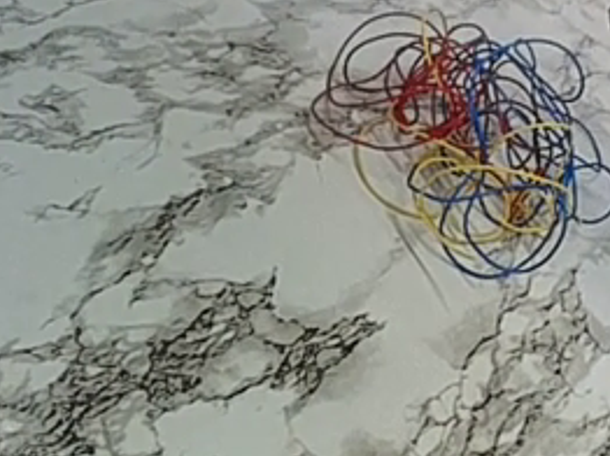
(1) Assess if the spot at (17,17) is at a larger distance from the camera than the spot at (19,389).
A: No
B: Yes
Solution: B: Yes
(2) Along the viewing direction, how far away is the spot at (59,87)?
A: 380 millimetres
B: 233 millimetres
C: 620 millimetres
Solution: A: 380 millimetres
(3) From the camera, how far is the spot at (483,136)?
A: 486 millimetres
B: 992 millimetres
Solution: A: 486 millimetres
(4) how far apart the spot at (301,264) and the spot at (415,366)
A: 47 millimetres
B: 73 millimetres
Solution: B: 73 millimetres
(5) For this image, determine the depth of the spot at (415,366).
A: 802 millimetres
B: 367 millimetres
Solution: B: 367 millimetres
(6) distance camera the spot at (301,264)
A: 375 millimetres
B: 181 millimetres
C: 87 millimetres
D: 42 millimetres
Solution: A: 375 millimetres
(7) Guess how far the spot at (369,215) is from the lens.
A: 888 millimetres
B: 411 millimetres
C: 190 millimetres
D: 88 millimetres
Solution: B: 411 millimetres
